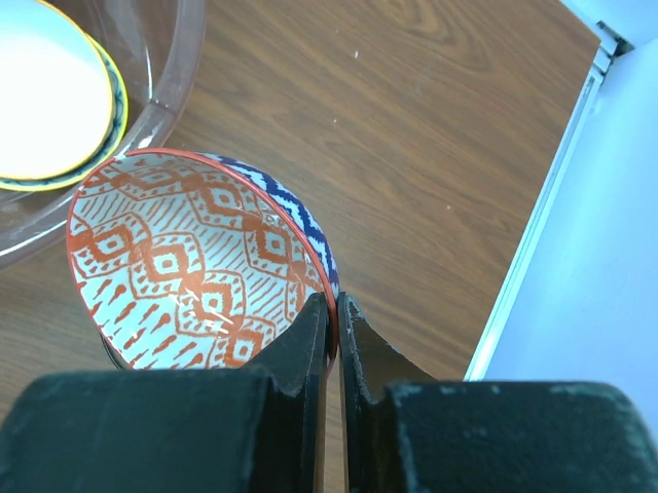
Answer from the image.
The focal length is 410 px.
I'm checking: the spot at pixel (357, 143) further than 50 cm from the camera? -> Nope
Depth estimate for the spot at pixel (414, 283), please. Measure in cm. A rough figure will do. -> 42
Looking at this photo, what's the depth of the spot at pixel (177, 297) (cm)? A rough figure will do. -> 19
